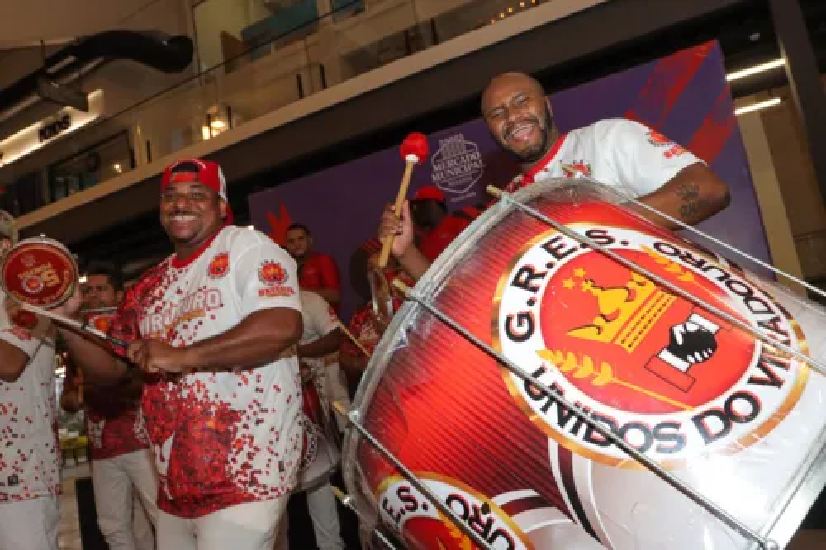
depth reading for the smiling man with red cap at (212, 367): 2.46 m.
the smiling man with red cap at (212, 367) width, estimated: 0.55 m.
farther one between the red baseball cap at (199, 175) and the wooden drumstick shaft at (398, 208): The red baseball cap.
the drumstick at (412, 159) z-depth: 2.46 m.
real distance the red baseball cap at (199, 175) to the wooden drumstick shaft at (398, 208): 0.77 m.
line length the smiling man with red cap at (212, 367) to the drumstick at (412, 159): 0.73 m.
